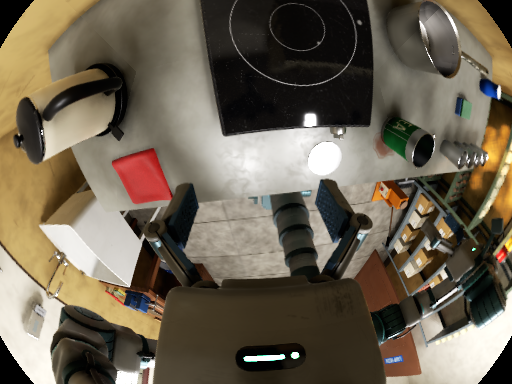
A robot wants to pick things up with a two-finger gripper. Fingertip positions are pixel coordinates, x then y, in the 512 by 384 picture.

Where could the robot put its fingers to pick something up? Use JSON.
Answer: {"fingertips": [[401, 159], [417, 123]]}

